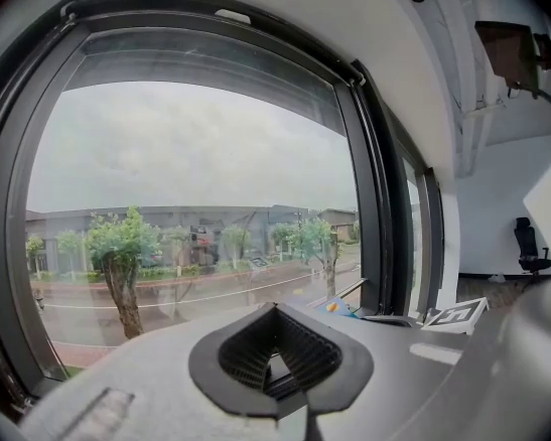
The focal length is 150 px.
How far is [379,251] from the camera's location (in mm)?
352

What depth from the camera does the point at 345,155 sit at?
429 millimetres

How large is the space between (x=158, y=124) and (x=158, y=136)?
0.025m

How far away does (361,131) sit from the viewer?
382mm

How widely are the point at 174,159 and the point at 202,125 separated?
0.085 metres

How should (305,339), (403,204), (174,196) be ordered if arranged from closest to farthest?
(305,339)
(174,196)
(403,204)

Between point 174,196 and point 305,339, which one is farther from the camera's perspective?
point 174,196

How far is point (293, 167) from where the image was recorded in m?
0.336

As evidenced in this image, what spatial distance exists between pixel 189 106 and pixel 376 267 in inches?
22.25

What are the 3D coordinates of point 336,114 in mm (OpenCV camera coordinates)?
(200, -349, 427)

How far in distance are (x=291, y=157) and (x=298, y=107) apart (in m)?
0.162

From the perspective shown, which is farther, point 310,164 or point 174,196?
point 310,164

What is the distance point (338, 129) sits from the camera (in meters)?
0.423

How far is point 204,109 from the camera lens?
0.245m

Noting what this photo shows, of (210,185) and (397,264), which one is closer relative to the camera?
(210,185)

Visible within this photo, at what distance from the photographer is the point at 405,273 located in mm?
326

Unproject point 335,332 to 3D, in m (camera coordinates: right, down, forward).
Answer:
(0.031, 0.056, 0.062)

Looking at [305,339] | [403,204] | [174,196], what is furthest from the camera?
[403,204]

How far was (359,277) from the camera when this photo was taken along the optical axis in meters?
0.398

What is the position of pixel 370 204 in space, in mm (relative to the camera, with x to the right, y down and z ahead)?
(256, -45, 375)

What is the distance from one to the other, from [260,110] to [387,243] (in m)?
0.444

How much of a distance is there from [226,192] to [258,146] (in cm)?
12.1

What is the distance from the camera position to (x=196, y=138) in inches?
9.40
